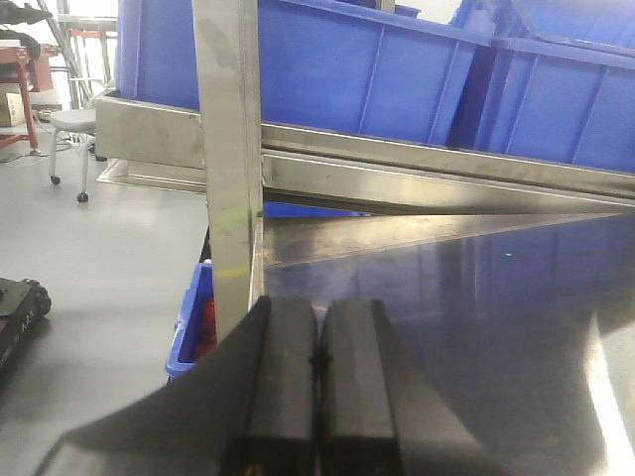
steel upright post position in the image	230,149
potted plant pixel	not found
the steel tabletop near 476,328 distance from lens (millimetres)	367
